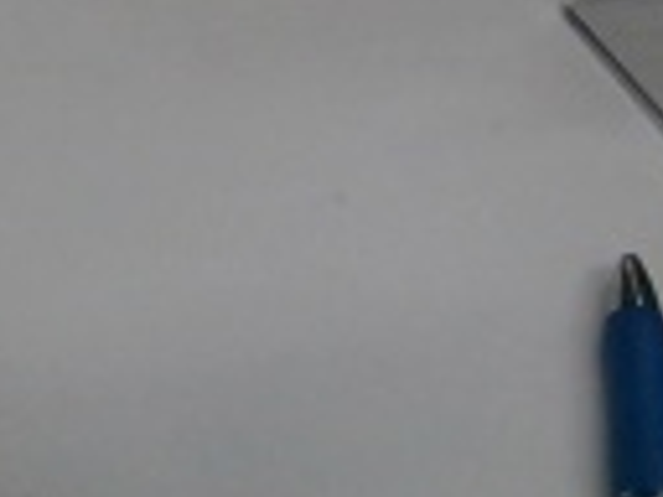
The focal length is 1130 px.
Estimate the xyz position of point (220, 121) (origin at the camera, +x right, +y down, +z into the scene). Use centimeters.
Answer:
(-2.4, -2.7, 24.1)

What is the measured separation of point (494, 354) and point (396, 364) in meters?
0.020

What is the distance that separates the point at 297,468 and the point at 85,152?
7.5 cm

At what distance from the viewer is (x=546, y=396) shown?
22.2 cm

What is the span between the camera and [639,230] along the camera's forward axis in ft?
0.842

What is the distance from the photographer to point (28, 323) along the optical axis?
197 millimetres

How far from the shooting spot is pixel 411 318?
0.224 metres

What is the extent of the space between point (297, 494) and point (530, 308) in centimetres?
6.6

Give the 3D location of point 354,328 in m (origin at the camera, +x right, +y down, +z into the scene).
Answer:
(0.003, 0.015, 0.218)

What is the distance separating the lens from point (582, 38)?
294mm

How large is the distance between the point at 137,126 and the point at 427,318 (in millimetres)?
69

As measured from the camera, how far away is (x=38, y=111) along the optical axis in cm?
22.8

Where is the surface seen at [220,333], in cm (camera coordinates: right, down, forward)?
(-2.1, 1.5, 20.8)

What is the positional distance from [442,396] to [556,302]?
36 mm

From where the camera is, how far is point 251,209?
0.229 meters

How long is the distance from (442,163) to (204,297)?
2.69 inches

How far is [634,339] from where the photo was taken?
0.224 m

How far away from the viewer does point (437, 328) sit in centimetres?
22.4
